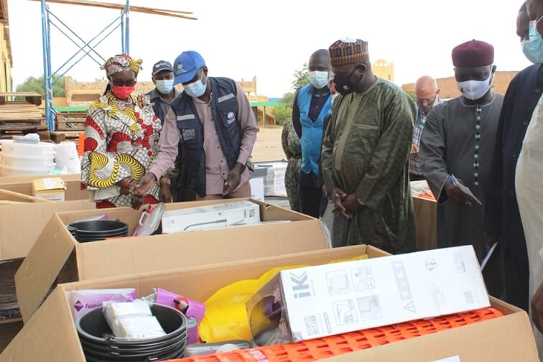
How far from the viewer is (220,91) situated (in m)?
3.04

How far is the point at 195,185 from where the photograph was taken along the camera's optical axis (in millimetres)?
3122

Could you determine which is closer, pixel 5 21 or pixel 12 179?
pixel 12 179

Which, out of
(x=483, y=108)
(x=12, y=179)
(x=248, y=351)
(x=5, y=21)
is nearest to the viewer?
(x=248, y=351)

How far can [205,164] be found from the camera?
10.1 feet

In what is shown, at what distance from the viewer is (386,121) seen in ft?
8.60

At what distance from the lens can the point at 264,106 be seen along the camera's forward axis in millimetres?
26877

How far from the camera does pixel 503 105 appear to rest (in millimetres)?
2001

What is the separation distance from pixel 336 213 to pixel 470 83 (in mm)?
984

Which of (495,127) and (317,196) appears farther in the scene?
(317,196)

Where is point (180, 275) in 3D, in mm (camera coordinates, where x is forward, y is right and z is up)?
(1663, -303, -315)

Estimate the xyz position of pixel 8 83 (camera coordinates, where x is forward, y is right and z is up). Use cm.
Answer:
(2024, -1069, 396)

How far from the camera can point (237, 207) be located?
251 centimetres

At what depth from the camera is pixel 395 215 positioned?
8.87 feet

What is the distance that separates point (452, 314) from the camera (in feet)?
4.33

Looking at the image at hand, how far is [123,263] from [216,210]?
645 millimetres

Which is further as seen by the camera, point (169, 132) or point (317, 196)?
point (317, 196)

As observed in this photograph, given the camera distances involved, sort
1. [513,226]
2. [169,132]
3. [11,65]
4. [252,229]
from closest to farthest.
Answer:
[513,226] → [252,229] → [169,132] → [11,65]

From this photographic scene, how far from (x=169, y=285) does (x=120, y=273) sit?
29 cm

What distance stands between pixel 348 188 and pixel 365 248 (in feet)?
3.06

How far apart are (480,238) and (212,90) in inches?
68.0

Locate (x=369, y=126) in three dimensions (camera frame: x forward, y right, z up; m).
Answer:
(2.65, 0.52, 0.29)

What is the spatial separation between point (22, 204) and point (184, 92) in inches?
44.2
